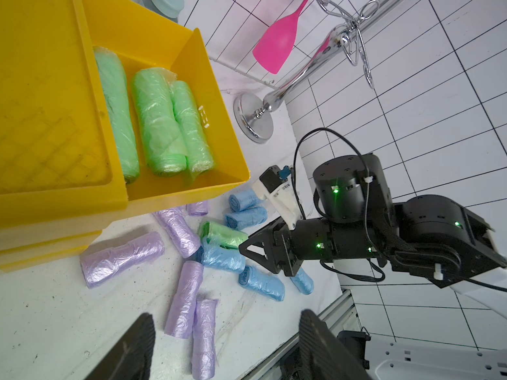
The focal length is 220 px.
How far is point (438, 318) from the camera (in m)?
0.568
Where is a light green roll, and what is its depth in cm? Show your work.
Position in the image: (201, 163)
Opposite edges: (175, 81), (202, 171)
Apparent size = √((202 − 175)² + (171 − 81)²) = 94 px
True size ≈ 10.4 cm
Distance = focal length × true size ÷ apparent size = 220 × 10.4 ÷ 94 = 24.3 cm
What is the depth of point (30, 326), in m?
0.250
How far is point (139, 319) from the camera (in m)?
0.087
